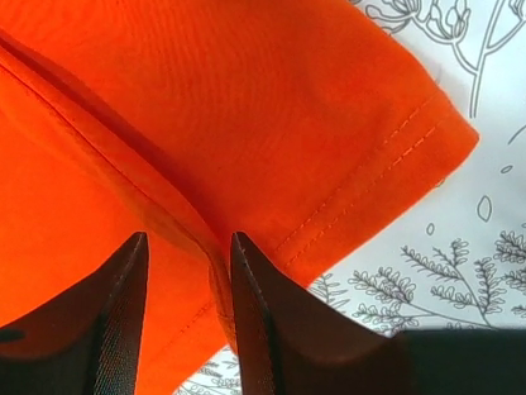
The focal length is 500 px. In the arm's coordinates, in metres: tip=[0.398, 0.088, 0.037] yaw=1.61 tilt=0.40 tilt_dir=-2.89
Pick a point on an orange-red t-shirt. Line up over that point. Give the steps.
Orange-red t-shirt: pixel (41, 58)
Where the gripper would land: (195, 201)
Offset right in the image ≈ -0.047 m
Offset up in the image ≈ 0.048 m
Image right, in the arm's axes = (cos(yaw), sin(yaw)) = (cos(1.61), sin(1.61)) = (-0.039, 0.999)
Image up, in the arm's axes = (-sin(yaw), cos(yaw)) = (-0.999, -0.039)
Move = offset right × image right + offset up × image up = -0.047 × (-0.039, 0.999) + 0.048 × (-0.999, -0.039) = (-0.046, -0.049) m
New position = tip + move = (0.398, 0.088) + (-0.046, -0.049) = (0.352, 0.039) m
Length of the move = √((-0.046)² + (-0.049)²) = 0.067 m
Already lined up (within 0.02 m)? 0.067 ≥ 0.02, so no
